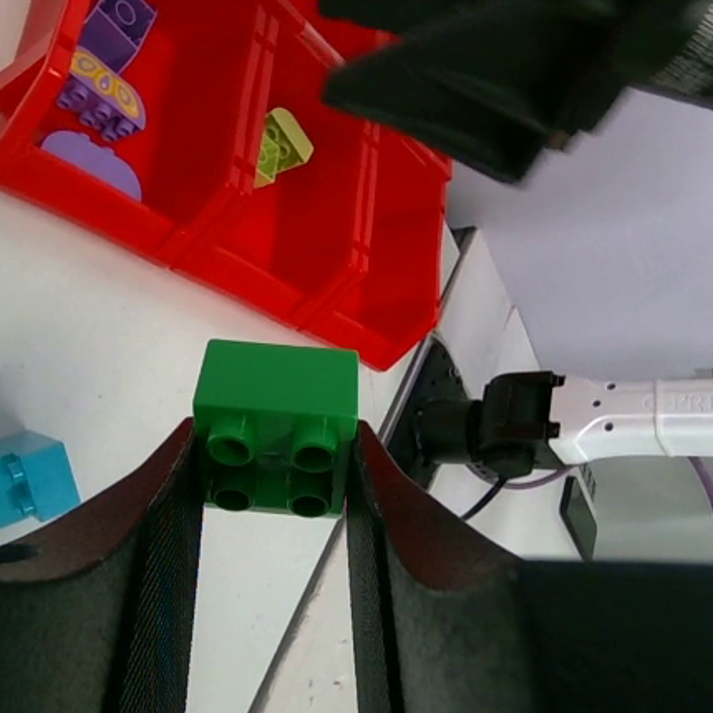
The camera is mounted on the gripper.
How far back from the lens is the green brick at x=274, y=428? 12.4 cm
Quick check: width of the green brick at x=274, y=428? 3.1 cm
